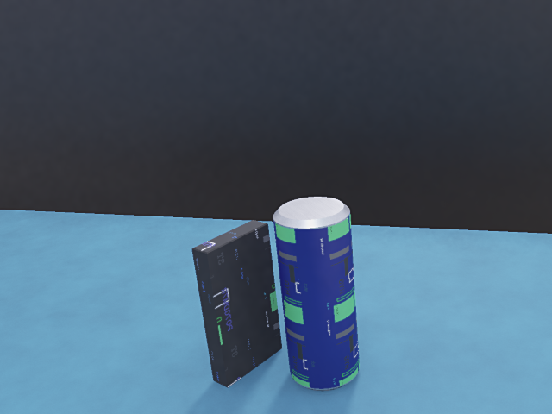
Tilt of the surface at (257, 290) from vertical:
0°
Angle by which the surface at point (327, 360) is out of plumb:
0°
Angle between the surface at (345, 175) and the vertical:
0°
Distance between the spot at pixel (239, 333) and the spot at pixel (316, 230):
114 mm
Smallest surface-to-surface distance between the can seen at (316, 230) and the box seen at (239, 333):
22 mm
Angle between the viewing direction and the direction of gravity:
70°
